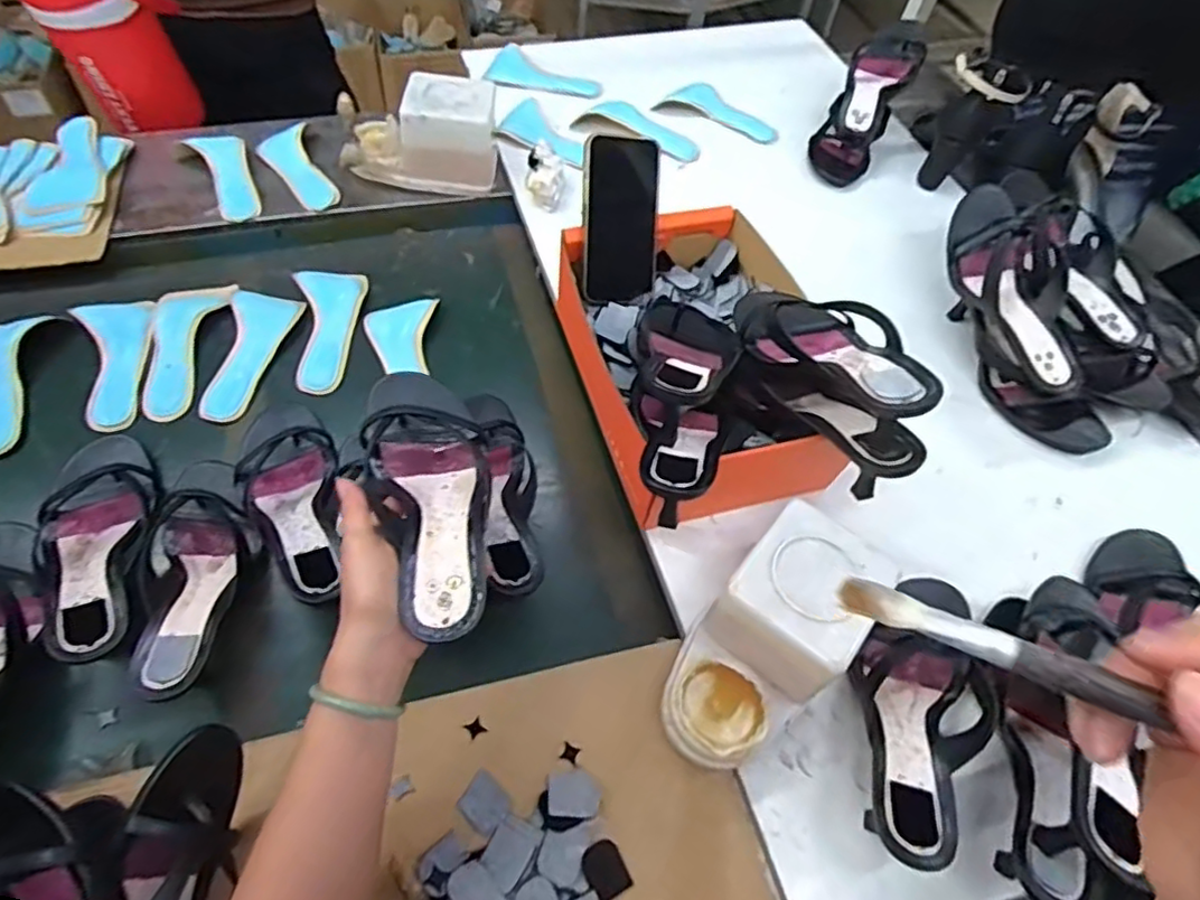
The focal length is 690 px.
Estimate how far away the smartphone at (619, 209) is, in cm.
68.7
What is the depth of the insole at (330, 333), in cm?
77.5
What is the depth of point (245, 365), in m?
0.747
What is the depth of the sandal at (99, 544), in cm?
59.6
